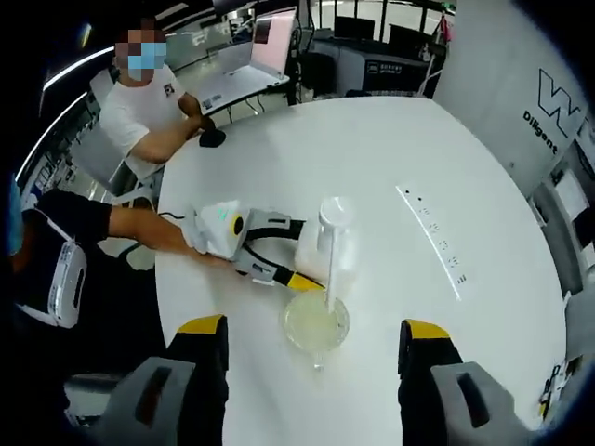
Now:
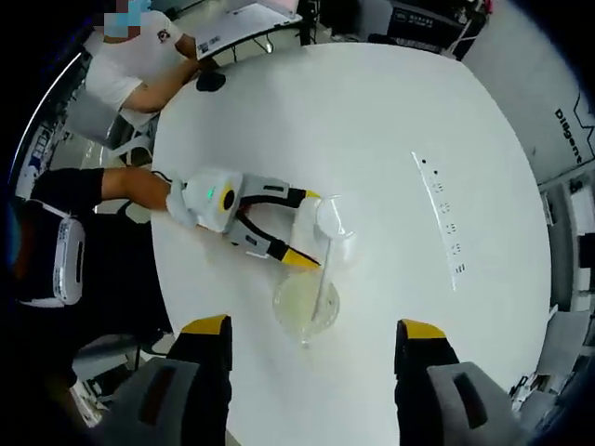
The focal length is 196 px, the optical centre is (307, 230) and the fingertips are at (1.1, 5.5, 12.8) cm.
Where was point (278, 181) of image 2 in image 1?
[280, 215]
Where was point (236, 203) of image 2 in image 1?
[244, 233]
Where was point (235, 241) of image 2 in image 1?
[242, 269]
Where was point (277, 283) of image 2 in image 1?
[284, 309]
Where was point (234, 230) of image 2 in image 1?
[242, 259]
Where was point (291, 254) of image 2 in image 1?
[296, 278]
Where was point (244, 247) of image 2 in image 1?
[250, 276]
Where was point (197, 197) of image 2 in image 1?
[210, 220]
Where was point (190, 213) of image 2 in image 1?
[202, 236]
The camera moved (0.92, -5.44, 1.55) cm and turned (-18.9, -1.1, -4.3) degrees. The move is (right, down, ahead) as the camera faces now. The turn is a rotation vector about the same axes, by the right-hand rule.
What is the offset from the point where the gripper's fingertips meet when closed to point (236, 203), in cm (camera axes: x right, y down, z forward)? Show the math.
In image 1: (244, 233)
Lens distortion: small
Without the rotation = (244, 233) rotated by (18.9, 1.1, 4.3) degrees = (247, 161)
Shift in y = 161 - 203 = -42 px
Pixels from centre = 161 - 230 = -69 px
Depth = (focal length * move down - pixels from centre * move ahead) / shift = (196 * (-5.44) - (-69) * 1.55) / (-42) = (-1066.24 - (-106.95)) / (-42) = -959.29 / (-42) = 22.8 cm
Right of the camera ~ -8.7 cm
Down from the camera ~ -3.4 cm
Offset = (right, down, depth) - fingertips = (-8.7, -3.4, 22.8) - (1.1, 5.5, 12.8) = (-9.8, -8.9, 10.0) cm
Is that point where the fingertips would close? no
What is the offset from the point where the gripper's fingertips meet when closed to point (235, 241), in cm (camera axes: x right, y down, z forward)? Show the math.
In image 1: (242, 269)
Lens distortion: small
Without the rotation = (242, 269) rotated by (18.9, 1.1, 4.3) degrees = (246, 199)
Shift in y = 199 - 241 = -42 px
Pixels from centre = 199 - 230 = -31 px
Depth = (focal length * move down - pixels from centre * move ahead) / shift = (196 * (-5.44) - (-31) * 1.55) / (-42) = (-1066.24 - (-48.05)) / (-42) = -1018.19 / (-42) = 24.2 cm
Right of the camera ~ -9.3 cm
Down from the camera ~ 1.4 cm
Offset = (right, down, depth) - fingertips = (-9.3, 1.4, 24.2) - (1.1, 5.5, 12.8) = (-10.4, -4.1, 11.4) cm
Is that point where the fingertips would close? no
